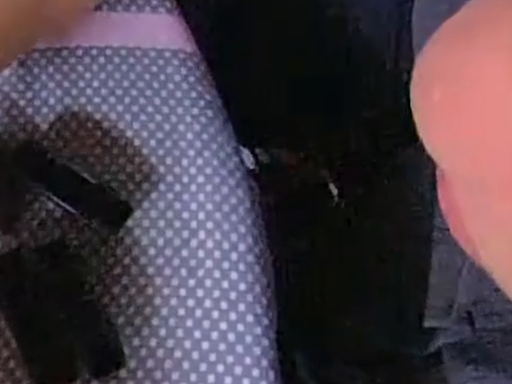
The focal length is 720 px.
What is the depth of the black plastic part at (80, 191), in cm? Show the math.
Edges: (12, 152), (127, 221)
Real span ≈ 5.7 cm
Span in the image = √((127 − 12)² + (221 − 152)²) = 134 px
Depth = focal length × real span ÷ span in the image = 720 × 5.7 ÷ 134 = 30.6 cm
